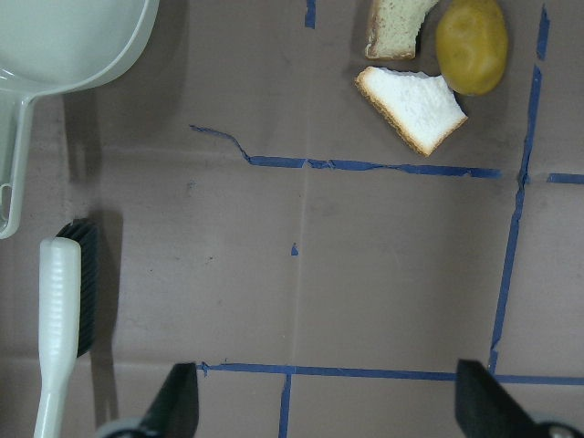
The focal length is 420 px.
Does the camera see point [107, 379] from a shorter distance than point [131, 22]? Nope
Depth estimate for point [348, 99], please. Report lengths in millimeters. Use a full sentence. The scene depth at point [348, 99] is 441 millimeters.
How far away from the viewer does point [209, 271] sit (millimeters)? Use a full sentence. The depth of point [209, 271] is 472 millimeters.
What is the direct line distance between point [107, 379] and point [209, 271] (millimeters)? Use a full sentence. From point [107, 379] to point [209, 271] it is 181 millimeters.
What is the distance between the camera and point [338, 184] (millimeters)? Use a full sentence. Seen from the camera, point [338, 184] lies at a depth of 456 millimeters.
i need the depth for point [108, 390]
Report lengths in millimeters. Use a full sentence. Point [108, 390] sits 498 millimeters from the camera.
